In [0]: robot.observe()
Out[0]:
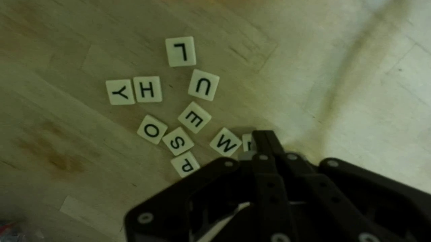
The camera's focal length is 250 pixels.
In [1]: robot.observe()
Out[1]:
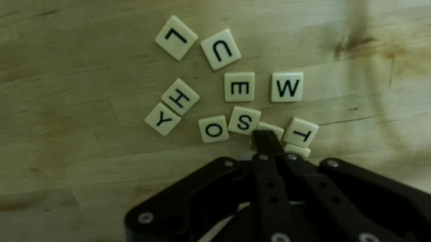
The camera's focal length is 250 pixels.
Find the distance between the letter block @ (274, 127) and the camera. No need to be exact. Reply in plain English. The letter block @ (274, 127) appears at a camera distance of 0.17 m.
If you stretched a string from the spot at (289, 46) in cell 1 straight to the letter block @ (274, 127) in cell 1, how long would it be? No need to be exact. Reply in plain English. The segment joining the spot at (289, 46) in cell 1 and the letter block @ (274, 127) in cell 1 has a length of 0.05 m.
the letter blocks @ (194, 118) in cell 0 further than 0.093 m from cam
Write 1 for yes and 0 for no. 1
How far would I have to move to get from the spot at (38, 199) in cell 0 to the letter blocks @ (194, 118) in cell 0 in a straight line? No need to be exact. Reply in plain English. Straight-line distance, the spot at (38, 199) in cell 0 to the letter blocks @ (194, 118) in cell 0: 0.18 m.
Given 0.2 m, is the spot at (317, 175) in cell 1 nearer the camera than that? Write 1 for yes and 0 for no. 1
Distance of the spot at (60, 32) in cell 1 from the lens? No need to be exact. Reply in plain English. The photo places the spot at (60, 32) in cell 1 at a depth of 0.15 m.
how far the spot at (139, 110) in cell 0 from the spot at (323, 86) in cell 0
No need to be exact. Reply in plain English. Taking depth into account, the spot at (139, 110) in cell 0 and the spot at (323, 86) in cell 0 are 0.13 m apart.
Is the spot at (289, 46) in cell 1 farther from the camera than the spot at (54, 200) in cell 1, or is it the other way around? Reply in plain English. Ranking the spot at (289, 46) in cell 1 and the spot at (54, 200) in cell 1 by depth, the farther comes out as the spot at (54, 200) in cell 1.
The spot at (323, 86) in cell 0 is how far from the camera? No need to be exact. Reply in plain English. The distance between the lens and the spot at (323, 86) in cell 0 is 0.17 m.
